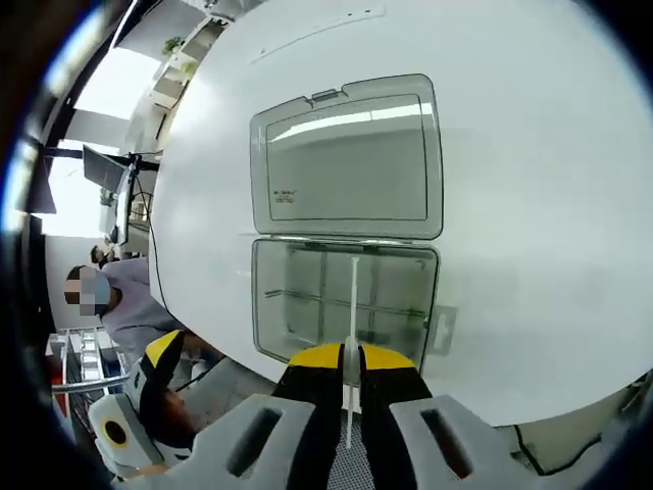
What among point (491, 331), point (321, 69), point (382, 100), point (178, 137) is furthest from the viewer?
point (178, 137)

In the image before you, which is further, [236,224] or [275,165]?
[236,224]

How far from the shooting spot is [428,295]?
17.3cm

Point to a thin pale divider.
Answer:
(352, 296)

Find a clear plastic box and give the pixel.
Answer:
(296, 316)

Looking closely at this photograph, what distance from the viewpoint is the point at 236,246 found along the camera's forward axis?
27.4 cm

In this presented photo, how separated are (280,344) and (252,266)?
0.297 feet

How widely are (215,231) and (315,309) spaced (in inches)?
8.41

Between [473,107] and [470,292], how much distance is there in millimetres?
181

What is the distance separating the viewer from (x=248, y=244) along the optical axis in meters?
0.263

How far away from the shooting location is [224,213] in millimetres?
288

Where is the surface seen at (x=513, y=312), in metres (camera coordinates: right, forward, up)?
(0.150, 0.141, -0.056)

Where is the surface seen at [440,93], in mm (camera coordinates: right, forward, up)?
(101, 166, 164)

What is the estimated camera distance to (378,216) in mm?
156

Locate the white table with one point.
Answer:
[531, 204]

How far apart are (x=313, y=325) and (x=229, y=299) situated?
0.505 ft

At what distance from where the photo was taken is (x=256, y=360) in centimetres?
26.1

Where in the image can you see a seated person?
(112, 301)

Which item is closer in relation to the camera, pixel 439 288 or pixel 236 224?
pixel 439 288

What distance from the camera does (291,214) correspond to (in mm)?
187

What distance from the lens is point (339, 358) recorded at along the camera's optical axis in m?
0.092
